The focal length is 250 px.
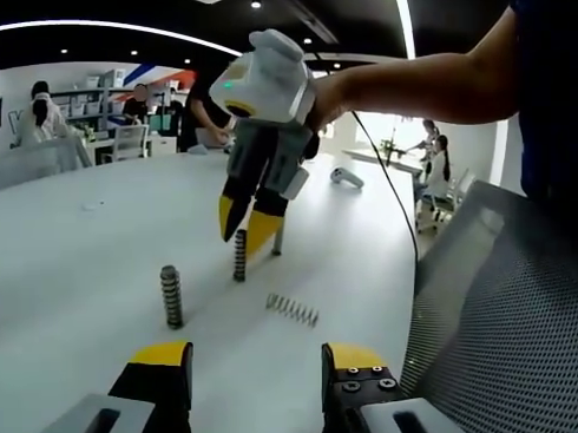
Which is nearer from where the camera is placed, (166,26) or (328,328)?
(328,328)

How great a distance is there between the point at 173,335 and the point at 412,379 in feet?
0.70

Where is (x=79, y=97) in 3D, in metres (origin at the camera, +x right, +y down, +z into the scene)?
(-4.087, -2.514, 3.248)

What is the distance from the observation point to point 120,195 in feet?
1.64

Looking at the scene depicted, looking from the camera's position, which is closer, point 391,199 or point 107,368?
point 107,368

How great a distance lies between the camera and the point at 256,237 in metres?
0.24

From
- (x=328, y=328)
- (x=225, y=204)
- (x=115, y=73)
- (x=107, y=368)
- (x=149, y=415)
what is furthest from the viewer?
(x=115, y=73)

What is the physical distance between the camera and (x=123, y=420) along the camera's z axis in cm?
3.9

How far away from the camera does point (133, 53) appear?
3724 millimetres

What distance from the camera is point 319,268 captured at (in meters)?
0.31

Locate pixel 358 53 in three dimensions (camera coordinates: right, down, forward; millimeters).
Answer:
(1459, -3263, 4110)

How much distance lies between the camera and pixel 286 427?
0.12 meters

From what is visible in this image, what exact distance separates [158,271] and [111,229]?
166 millimetres

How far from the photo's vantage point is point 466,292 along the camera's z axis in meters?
0.21

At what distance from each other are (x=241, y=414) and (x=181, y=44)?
5707 millimetres

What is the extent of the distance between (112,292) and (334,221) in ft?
1.33

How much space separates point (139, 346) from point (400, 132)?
3.79 metres

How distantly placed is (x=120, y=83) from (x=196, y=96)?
4320 mm

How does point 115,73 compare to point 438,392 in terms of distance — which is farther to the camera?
point 115,73

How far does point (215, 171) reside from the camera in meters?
0.85

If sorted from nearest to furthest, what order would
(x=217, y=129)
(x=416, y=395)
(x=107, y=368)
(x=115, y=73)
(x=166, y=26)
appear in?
1. (x=107, y=368)
2. (x=416, y=395)
3. (x=217, y=129)
4. (x=166, y=26)
5. (x=115, y=73)

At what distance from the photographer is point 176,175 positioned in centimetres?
75.0

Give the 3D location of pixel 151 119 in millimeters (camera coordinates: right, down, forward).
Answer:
(-2284, -1690, 3552)
